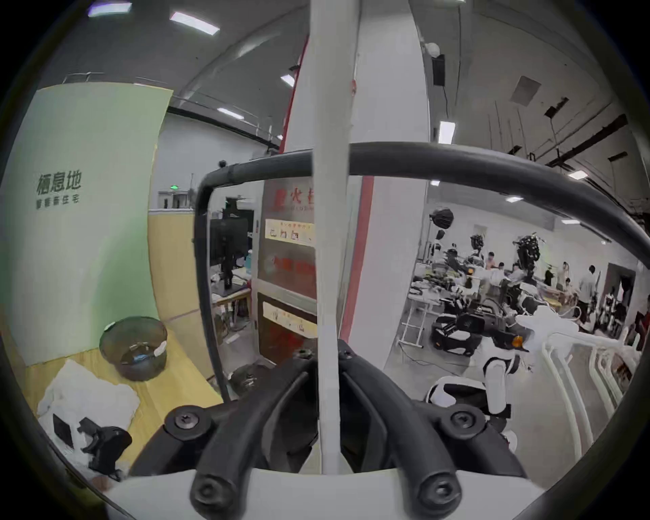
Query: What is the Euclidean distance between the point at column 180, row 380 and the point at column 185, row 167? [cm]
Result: 496 cm
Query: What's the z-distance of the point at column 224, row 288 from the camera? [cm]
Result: 147 cm
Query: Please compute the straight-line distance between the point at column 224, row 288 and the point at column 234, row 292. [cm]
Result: 10 cm
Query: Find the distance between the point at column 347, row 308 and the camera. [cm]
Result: 103 cm
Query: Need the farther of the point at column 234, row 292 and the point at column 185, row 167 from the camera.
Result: The point at column 185, row 167
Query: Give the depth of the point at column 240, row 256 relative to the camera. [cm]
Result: 162 cm
